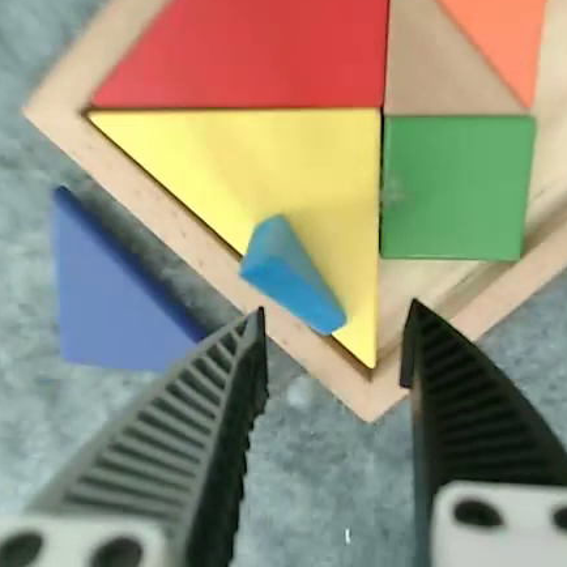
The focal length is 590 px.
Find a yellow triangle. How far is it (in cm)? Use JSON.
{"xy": [267, 162], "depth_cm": 14.3}
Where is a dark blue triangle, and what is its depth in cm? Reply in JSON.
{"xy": [103, 293], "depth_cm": 15.5}
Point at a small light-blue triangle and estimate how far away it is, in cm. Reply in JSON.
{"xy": [290, 273], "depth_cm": 13.6}
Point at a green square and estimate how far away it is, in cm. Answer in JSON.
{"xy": [456, 186], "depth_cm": 14.5}
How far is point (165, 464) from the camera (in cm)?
8.4
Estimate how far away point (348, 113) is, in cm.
13.9
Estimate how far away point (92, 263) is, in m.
0.152
